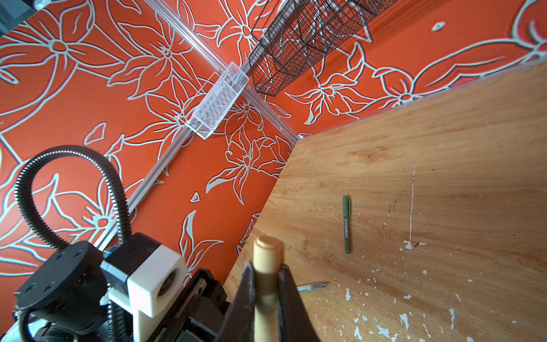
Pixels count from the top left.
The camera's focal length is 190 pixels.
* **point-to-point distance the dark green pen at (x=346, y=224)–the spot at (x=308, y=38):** 18.9 inches
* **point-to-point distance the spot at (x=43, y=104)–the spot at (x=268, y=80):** 28.0 inches
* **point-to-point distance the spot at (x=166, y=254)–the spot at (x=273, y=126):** 33.5 inches
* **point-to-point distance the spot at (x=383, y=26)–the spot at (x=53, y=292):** 26.4 inches
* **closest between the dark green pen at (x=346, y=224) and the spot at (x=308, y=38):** The dark green pen at (x=346, y=224)
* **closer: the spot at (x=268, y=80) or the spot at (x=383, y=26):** The spot at (x=383, y=26)
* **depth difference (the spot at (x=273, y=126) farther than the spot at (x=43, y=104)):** 15.2 inches
